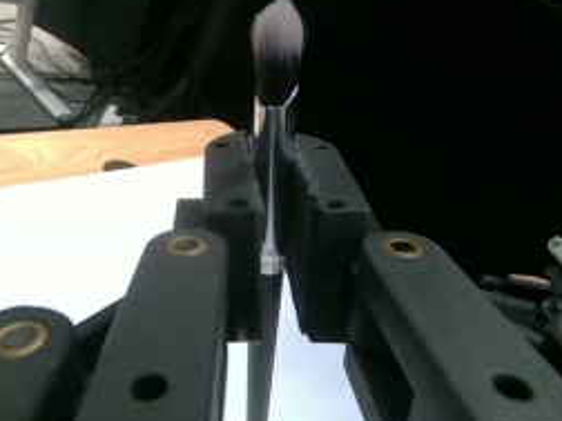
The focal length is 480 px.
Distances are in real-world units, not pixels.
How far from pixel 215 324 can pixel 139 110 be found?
198.3 cm

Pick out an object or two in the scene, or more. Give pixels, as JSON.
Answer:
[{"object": "brush", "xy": [270, 210]}]

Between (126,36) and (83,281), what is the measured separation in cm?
166.8

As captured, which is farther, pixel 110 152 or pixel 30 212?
pixel 110 152

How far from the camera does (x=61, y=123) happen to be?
166.8cm

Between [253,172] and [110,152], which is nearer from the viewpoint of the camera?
[253,172]

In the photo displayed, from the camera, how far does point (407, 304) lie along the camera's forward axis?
6.5cm

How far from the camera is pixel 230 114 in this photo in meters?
1.68

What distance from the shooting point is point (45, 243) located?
354 millimetres

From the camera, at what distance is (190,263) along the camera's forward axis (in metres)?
0.07

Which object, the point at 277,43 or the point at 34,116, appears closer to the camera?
the point at 277,43

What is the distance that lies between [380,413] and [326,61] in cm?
146.3

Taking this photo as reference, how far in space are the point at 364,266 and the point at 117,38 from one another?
1.98m

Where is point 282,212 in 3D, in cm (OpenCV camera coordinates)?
(0.0, 0.0, 10.5)

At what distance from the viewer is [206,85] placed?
1.63m

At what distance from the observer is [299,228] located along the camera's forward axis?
0.10 m

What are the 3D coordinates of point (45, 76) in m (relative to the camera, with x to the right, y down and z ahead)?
(-0.955, -0.545, 1.882)

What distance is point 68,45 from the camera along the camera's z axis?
2188 millimetres
